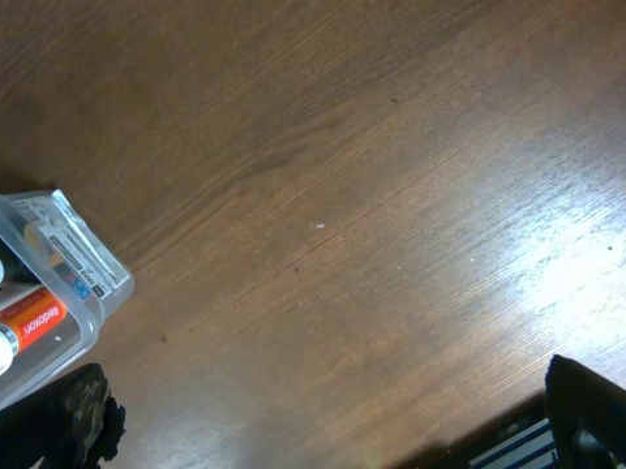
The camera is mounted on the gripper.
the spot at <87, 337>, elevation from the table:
3.9 in.
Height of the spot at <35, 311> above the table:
4.0 in.
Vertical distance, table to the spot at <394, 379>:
0.0 in.
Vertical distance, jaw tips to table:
10.5 in.
